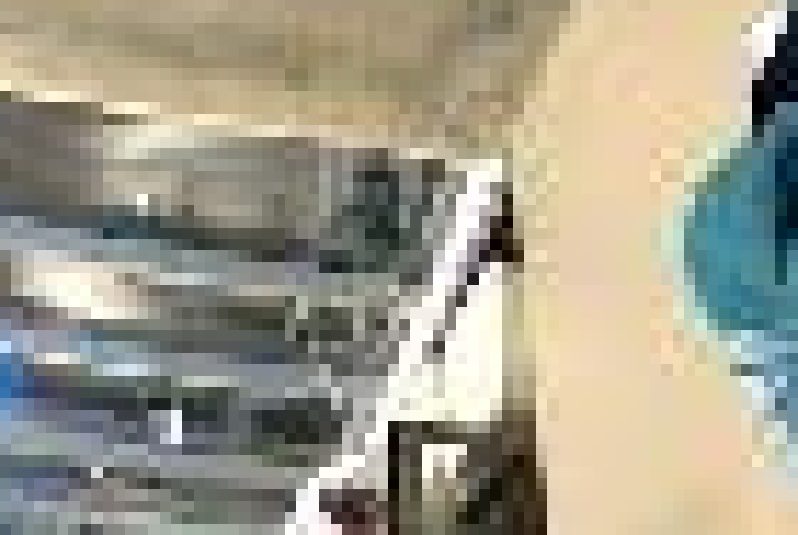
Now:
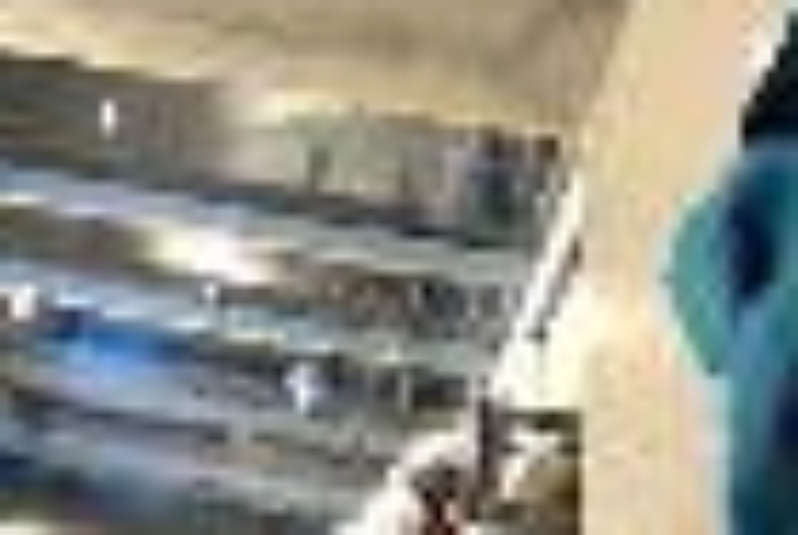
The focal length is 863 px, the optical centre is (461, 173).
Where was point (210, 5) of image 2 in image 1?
[114, 21]
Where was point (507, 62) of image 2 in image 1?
[415, 80]
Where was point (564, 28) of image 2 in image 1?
[465, 47]
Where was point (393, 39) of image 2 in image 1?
[299, 57]
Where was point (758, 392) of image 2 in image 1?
out of view
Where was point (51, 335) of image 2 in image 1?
out of view
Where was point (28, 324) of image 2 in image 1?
out of view
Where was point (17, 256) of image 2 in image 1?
out of view
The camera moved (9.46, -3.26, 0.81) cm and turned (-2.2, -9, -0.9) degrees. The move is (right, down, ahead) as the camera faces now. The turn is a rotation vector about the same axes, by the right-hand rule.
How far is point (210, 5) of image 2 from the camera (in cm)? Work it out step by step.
Same point in image 1: (114, 21)
Lens distortion: too large to triangulate
Depth by eye ≈ 189.0 cm
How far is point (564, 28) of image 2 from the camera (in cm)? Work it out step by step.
Same point in image 1: (465, 47)
Lens distortion: small
Without the rotation = (465, 47) rotated by (2.2, 9, 0.9) degrees = (605, 12)
Disparity in x = 605 − 564 = 41 px
Pixels from centre = 605 − 461 = 144 px
Depth = (focal length × move right − pixels from centre × move ahead) ÷ disparity = (863 × 9.46 − 144 × 0.81) ÷ 41 = (8163.98 − 116.64) ÷ 41 = 8047.34 ÷ 41 = 196.3 cm
